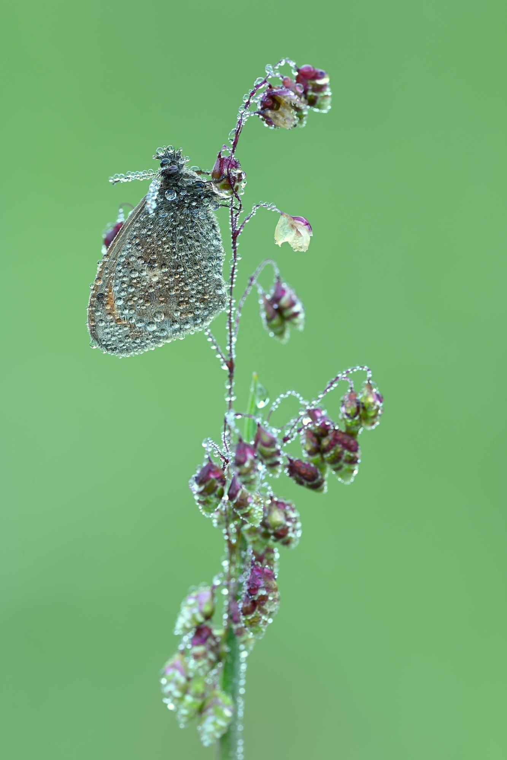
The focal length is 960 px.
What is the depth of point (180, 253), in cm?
12.7
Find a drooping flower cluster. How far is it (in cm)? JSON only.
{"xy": [198, 669], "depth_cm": 8.2}
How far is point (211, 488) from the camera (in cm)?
8.5
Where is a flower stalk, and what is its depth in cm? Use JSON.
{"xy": [256, 452], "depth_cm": 8.5}
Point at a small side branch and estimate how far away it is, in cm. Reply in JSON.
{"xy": [250, 287], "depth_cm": 9.0}
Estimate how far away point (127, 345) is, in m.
0.131
